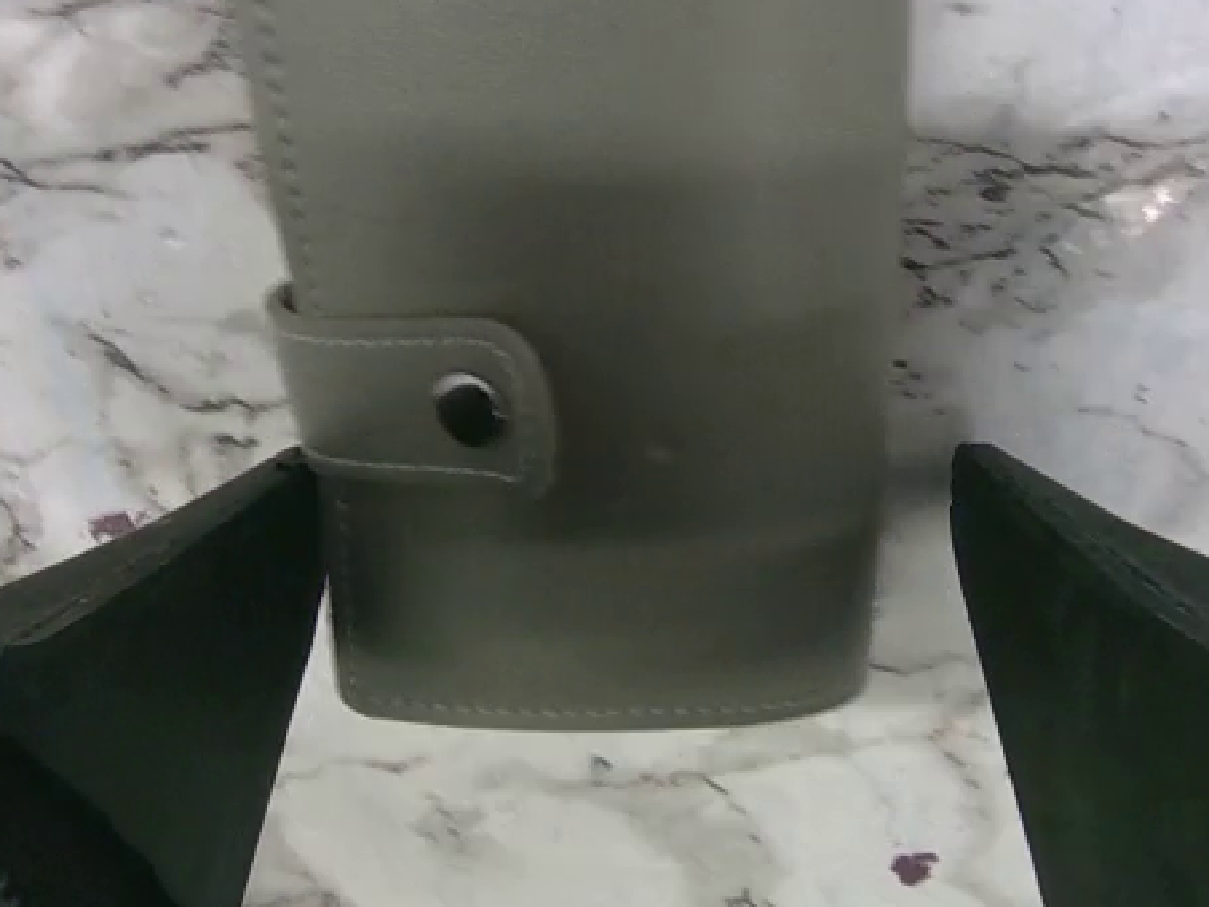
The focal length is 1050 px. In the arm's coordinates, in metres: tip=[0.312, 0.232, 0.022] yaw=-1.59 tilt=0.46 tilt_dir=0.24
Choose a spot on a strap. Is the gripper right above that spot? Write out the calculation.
Strap: pixel (423, 402)
Going straight down, the gripper lands at: (638, 474)
Error right in the picture ≈ -0.020 m
Error up in the picture ≈ 0.024 m
Picture right, in the arm's axes = (cos(yaw), sin(yaw)) = (cos(-1.59), sin(-1.59)) = (-0.019, -1.000)
Picture up, in the arm's axes = (-sin(yaw), cos(yaw)) = (1.000, -0.019)
Move = error right × picture right + error up × picture up = -0.020 × (-0.019, -1.000) + 0.024 × (1.000, -0.019) = (0.024, 0.020) m
Goal = tip + move = (0.312, 0.232) + (0.024, 0.020) = (0.336, 0.252) m
Length of the move = √(0.024² + 0.020²) = 0.031 m
Lined up (within 0.02 m)? 0.031 ≥ 0.02, so no
